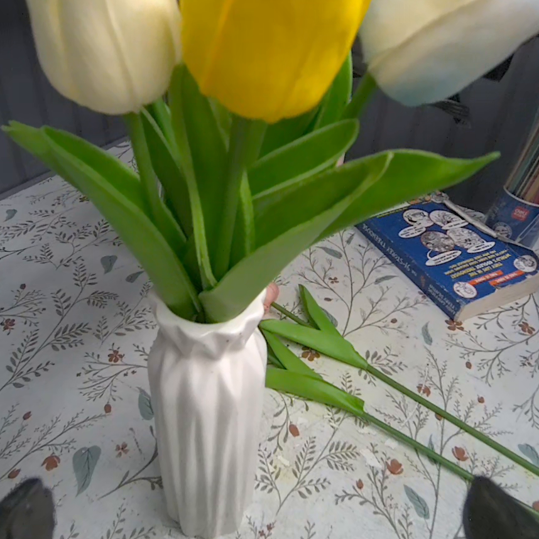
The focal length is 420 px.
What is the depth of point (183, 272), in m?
0.159
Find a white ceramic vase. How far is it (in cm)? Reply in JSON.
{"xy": [205, 359], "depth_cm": 18.3}
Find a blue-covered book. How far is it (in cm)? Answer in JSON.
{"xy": [473, 270], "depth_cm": 46.9}
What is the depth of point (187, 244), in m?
0.154
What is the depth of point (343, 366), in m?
0.390
